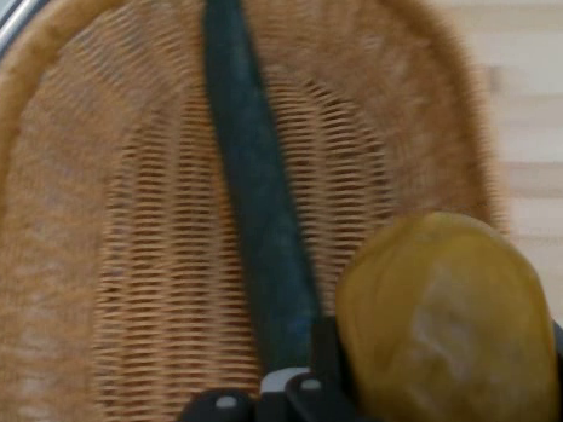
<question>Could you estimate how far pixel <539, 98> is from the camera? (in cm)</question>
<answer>45.3 cm from the camera.</answer>
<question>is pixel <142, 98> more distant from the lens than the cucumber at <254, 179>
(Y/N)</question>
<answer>Y</answer>
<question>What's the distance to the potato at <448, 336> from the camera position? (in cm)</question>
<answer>Somewhere near 14.2 cm.</answer>
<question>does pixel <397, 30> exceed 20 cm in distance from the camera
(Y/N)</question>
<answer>Y</answer>
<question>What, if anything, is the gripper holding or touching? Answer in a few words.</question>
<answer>A rounded yellow-brown object</answer>
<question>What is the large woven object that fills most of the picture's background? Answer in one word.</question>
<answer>Basket</answer>
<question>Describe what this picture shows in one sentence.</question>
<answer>A black gripper holds a rounded yellow-brown object, possibly a potato, above a woven basket with a long dark green cucumber in it, on a light wooden surface.</answer>
